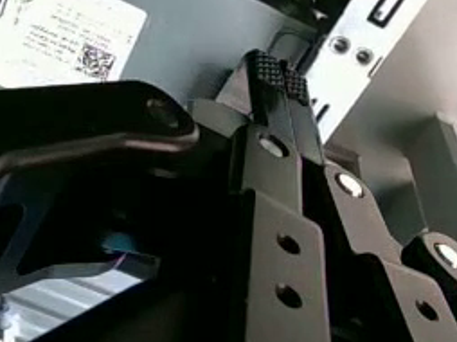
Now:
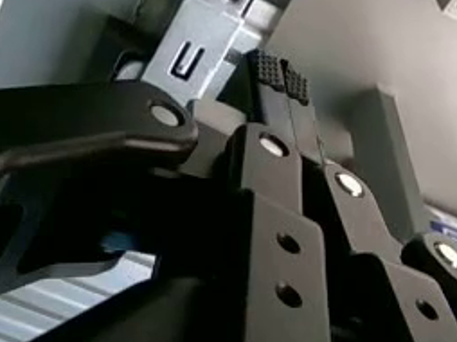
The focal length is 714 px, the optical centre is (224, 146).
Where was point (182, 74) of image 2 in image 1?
hidden
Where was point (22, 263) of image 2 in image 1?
on the gripper
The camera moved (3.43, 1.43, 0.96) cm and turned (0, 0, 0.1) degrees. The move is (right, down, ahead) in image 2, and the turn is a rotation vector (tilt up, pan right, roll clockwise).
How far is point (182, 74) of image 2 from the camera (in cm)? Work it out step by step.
Same point in image 1: hidden, so can't triangulate
Depth ≈ 19.4 cm
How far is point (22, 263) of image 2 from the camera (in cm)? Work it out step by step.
Same point in image 1: it moves with the camera, so can't triangulate
Depth ≈ 9.9 cm
